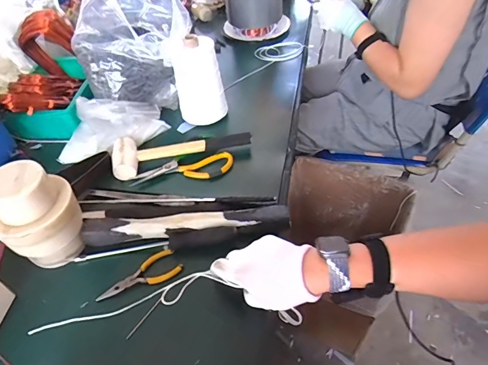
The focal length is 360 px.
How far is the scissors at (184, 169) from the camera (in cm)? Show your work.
Edges: (132, 182), (233, 164)
Actual size across the line of sight ≈ 19.1 cm
Size in the image = √((233 - 132)² + (182 - 164)²) = 103 px
Distance = focal length · actual size / size in the image = 360 · 19.1 / 103 = 66.8 cm
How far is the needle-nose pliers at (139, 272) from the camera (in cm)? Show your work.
Edges: (95, 300), (183, 266)
Actual size across the line of sight ≈ 13.5 cm
Size in the image = √((183 - 95)² + (300 - 266)²) = 94 px
Distance = focal length · actual size / size in the image = 360 · 13.5 / 94 = 51.7 cm
